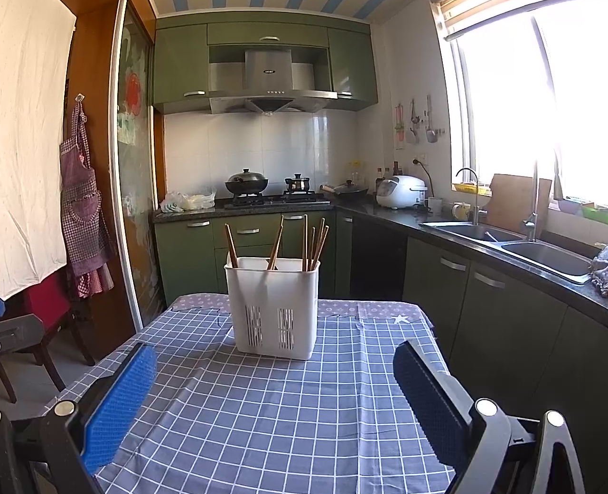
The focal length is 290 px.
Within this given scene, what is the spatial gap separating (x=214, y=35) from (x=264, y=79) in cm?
53.5

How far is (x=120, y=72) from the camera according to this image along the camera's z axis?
1153 millimetres

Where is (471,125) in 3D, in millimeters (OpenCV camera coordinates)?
(1055, -765, 1495)

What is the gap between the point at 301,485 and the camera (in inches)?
8.95

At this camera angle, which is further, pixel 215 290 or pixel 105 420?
pixel 215 290

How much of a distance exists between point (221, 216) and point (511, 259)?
1.660 metres

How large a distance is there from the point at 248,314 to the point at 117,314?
127.5 centimetres

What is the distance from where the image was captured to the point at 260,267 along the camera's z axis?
482 millimetres

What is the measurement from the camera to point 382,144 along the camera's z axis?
2.196m

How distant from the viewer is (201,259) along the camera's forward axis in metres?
1.914

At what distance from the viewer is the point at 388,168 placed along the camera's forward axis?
2.188 metres

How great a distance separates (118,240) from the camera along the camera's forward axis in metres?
1.209

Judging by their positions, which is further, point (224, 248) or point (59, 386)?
point (224, 248)

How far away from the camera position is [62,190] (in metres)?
1.047

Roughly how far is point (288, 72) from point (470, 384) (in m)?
2.273

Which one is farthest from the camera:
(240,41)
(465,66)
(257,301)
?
(240,41)

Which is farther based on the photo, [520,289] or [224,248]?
[224,248]

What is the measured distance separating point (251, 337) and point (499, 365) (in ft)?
2.538

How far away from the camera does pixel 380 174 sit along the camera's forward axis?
2179 mm

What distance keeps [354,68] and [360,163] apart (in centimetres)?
85.6

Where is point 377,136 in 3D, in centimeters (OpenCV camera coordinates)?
(61.9, -91.6, 226.1)

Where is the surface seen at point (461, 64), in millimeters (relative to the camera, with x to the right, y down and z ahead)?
(1051, -1185, 1425)

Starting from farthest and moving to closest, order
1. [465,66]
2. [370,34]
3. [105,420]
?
1. [370,34]
2. [465,66]
3. [105,420]
